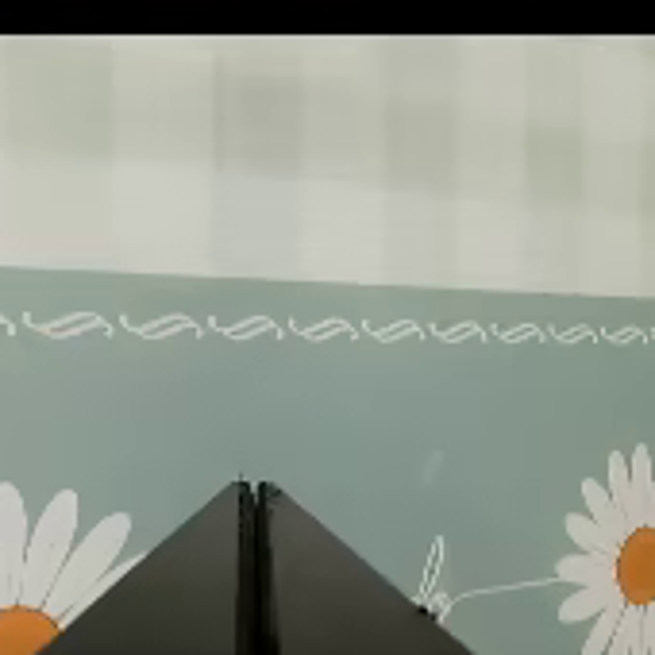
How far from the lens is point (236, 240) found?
1.162ft

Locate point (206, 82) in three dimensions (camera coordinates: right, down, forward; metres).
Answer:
(-0.045, -0.092, 0.349)

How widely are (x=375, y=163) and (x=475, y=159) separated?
0.055 meters

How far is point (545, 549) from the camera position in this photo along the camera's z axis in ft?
1.430

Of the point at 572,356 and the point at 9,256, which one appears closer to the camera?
the point at 9,256

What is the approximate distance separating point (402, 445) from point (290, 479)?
5.6 cm

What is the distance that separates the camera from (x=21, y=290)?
30.9cm

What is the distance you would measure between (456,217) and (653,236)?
0.419 feet

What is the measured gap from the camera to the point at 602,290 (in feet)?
1.514

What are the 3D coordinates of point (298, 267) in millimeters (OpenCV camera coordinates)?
(-12, -24, 369)

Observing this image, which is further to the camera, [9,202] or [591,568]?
[591,568]

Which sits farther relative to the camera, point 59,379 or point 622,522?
point 622,522

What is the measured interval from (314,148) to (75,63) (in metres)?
0.100

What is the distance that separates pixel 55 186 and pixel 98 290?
0.038m

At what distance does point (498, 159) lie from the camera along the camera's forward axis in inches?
16.81

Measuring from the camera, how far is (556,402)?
443 millimetres

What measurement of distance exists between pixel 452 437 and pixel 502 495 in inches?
1.57

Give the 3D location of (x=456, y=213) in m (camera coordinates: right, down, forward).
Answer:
(0.056, -0.050, 0.413)

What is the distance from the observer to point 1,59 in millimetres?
308

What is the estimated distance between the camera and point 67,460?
315mm

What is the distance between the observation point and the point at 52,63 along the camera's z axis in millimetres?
317
